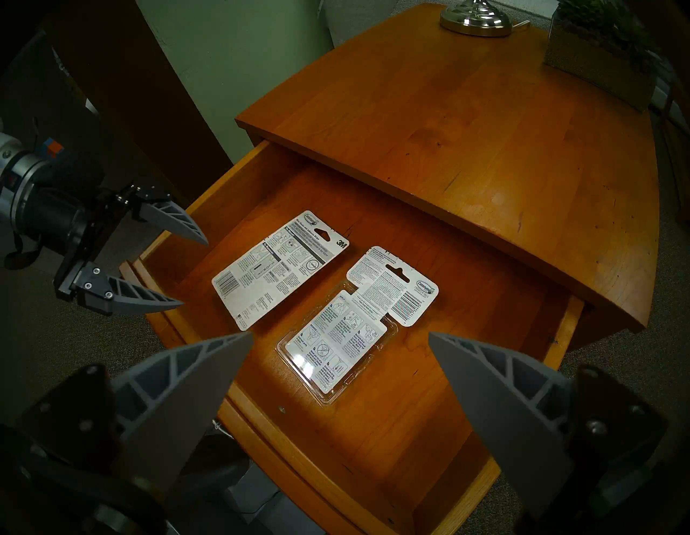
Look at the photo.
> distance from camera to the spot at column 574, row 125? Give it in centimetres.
26.8 cm
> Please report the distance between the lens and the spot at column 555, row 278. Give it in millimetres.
207 mm
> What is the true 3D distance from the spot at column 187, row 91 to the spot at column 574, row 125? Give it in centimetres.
79.9 cm
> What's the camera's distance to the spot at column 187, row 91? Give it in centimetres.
58.6 cm
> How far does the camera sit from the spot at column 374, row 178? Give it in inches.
11.0 in
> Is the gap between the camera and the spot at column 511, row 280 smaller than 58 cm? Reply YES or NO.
YES
